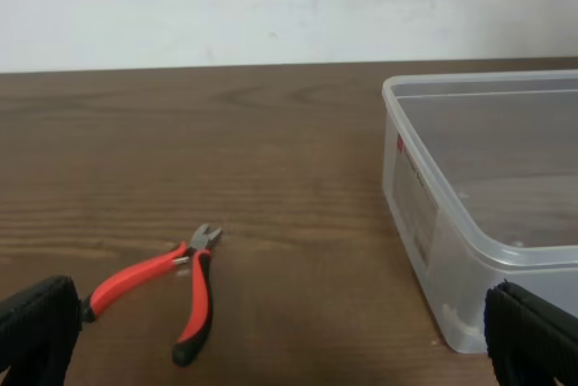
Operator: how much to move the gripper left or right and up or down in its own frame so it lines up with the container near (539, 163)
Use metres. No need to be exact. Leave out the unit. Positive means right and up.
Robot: [0.23, -0.11]
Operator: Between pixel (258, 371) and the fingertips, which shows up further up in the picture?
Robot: the fingertips
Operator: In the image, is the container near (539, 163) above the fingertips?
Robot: yes
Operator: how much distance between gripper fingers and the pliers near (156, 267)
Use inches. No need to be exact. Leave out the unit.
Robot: 9
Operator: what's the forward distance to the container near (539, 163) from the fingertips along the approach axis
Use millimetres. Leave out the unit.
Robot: 273
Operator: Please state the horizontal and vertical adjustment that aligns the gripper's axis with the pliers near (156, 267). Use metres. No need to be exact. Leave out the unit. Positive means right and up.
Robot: [-0.09, -0.13]
